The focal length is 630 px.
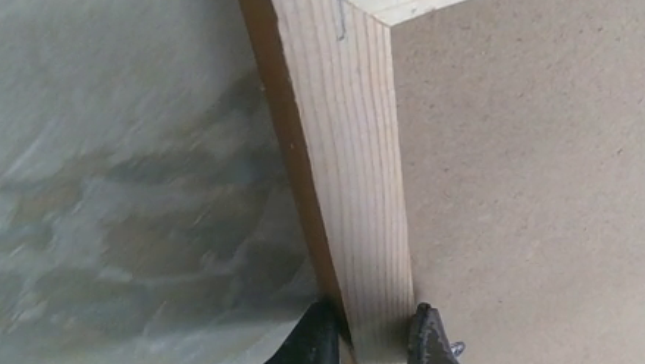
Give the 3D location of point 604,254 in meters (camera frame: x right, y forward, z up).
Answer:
(0.081, 0.172, -0.021)

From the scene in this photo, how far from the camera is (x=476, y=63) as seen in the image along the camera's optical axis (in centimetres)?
10.8

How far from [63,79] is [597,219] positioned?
0.414 ft

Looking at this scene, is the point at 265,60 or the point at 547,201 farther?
the point at 547,201

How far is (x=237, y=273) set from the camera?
0.133 m

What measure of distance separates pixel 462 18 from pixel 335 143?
29 mm

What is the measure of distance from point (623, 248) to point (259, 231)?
0.110 metres

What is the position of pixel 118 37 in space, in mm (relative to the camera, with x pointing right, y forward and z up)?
(-28, 94, 20)

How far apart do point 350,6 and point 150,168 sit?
0.150 ft

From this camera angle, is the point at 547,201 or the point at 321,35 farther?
the point at 547,201

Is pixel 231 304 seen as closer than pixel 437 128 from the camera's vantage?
No

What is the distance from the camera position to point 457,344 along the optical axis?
6.75 inches

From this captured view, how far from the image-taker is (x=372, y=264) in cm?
12.1

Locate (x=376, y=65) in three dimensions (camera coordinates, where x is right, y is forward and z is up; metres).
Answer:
(0.008, 0.091, 0.017)

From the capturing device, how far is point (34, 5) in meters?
0.087

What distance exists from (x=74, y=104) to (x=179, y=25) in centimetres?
1.9

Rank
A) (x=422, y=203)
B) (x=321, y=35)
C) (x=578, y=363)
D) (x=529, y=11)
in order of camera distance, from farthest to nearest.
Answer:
1. (x=578, y=363)
2. (x=422, y=203)
3. (x=529, y=11)
4. (x=321, y=35)

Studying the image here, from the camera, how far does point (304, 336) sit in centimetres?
11.2

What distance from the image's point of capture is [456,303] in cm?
15.7

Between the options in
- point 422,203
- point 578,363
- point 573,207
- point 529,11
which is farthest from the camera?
point 578,363

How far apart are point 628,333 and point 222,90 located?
189 millimetres

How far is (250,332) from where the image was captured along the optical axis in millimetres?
147

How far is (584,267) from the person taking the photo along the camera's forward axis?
0.172 meters
